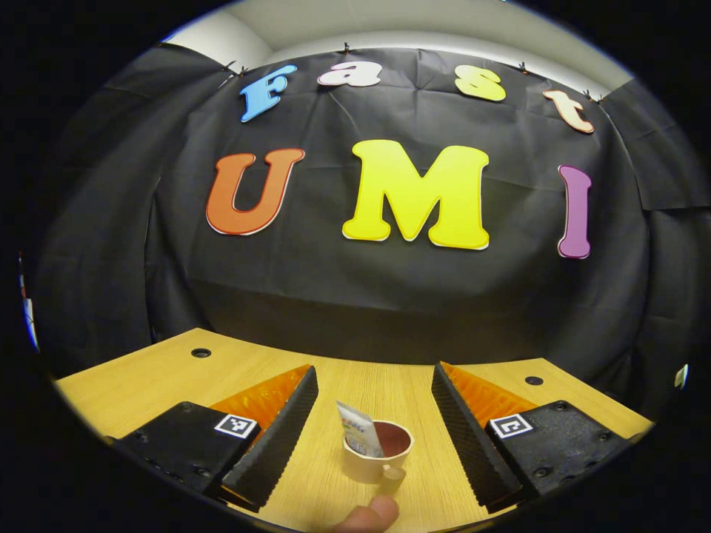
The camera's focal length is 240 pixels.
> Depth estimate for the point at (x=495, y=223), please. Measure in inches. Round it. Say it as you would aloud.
Nineteen inches
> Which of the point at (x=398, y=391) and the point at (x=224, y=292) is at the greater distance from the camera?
The point at (x=224, y=292)
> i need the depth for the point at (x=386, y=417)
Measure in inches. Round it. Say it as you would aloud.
Twelve inches
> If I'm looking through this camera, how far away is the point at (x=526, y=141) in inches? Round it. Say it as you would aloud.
Eighteen inches
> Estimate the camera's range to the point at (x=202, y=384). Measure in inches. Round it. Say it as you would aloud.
Thirteen inches
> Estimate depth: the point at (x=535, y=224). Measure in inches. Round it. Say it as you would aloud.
Eighteen inches
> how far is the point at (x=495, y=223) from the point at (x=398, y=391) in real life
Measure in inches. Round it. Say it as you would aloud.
Nineteen inches
